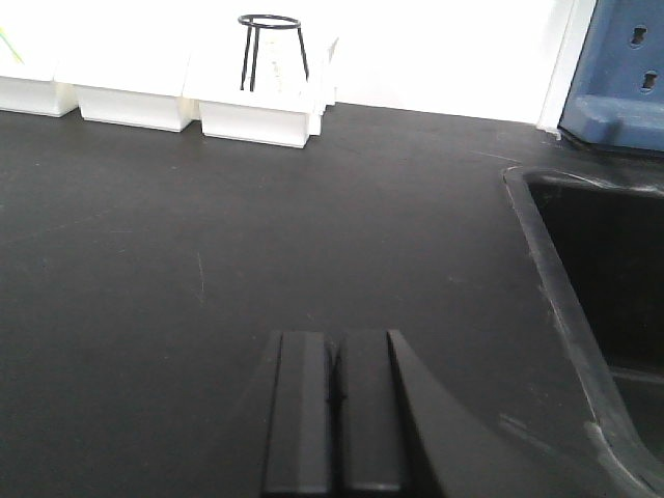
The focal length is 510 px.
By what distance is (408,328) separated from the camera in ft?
1.16

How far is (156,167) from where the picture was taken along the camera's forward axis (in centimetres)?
55.6

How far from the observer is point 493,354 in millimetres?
338

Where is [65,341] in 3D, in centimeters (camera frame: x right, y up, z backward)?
(-16.5, -7.0, -32.5)

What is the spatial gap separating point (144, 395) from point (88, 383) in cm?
3.5

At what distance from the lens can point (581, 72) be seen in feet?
2.34

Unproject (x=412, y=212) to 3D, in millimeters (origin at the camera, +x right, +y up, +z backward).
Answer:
(81, 19, -506)

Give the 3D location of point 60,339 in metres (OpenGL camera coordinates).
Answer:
(-0.169, -0.069, -0.326)

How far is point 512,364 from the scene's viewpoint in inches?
12.99

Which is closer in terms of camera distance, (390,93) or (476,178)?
(476,178)

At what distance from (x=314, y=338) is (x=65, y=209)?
431 millimetres

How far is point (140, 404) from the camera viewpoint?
0.940 ft

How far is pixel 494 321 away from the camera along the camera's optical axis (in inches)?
14.47

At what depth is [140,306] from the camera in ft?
1.17

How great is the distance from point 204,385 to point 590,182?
0.50 metres

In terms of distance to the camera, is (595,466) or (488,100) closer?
(595,466)

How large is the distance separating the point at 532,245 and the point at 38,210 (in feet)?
1.45

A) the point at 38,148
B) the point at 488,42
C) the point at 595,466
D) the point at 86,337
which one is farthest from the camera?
the point at 488,42

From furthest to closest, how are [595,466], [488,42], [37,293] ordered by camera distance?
[488,42] > [37,293] > [595,466]

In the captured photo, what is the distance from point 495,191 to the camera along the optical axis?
561mm

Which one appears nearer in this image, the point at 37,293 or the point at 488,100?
the point at 37,293

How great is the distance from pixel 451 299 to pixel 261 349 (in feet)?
0.49

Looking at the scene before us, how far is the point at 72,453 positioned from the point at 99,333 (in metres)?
0.09
